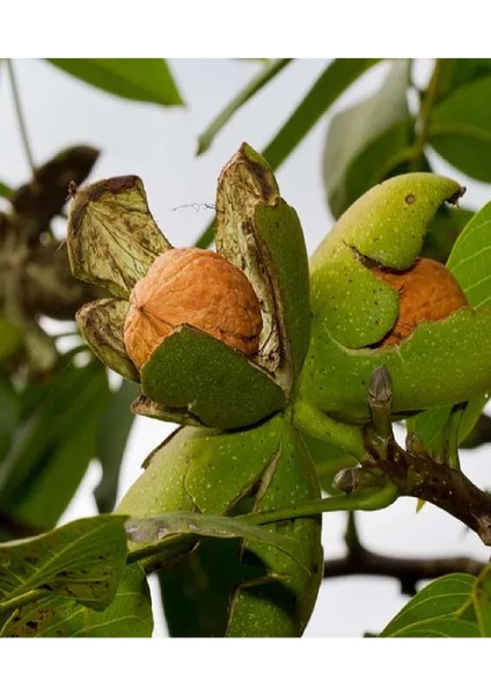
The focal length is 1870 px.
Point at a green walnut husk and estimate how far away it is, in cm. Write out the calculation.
Pixel: (189, 350)
Opposite edges: (124, 176), (272, 412)
Size in pixels = sqrt((272 - 124)^2 + (412 - 176)^2) = 279 px
Actual size ≈ 7.0 cm
Depth = focal length * actual size / size in pixels = 1870 * 7.0 / 279 = 46.9 cm
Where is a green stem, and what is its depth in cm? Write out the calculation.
Pixel: (329, 505)
Opposite edges: (236, 519), (397, 494)
Size in pixels = sqrt((397 - 236)^2 + (519 - 494)^2) = 163 px
Actual size ≈ 4.0 cm
Depth = focal length * actual size / size in pixels = 1870 * 4.0 / 163 = 45.9 cm
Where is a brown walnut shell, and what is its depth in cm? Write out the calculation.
Pixel: (191, 304)
Opposite edges: (130, 308), (256, 298)
Size in pixels = sqrt((256 - 130)^2 + (308 - 298)^2) = 126 px
Actual size ≈ 3.1 cm
Depth = focal length * actual size / size in pixels = 1870 * 3.1 / 126 = 46.0 cm
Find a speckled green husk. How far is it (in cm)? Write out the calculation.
Pixel: (221, 491)
Opposite edges: (193, 429), (305, 626)
Size in pixels = sqrt((305 - 193)^2 + (626 - 429)^2) = 227 px
Actual size ≈ 5.8 cm
Depth = focal length * actual size / size in pixels = 1870 * 5.8 / 227 = 47.8 cm
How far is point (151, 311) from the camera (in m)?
0.457
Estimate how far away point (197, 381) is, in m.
0.447
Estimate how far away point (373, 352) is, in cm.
47.6
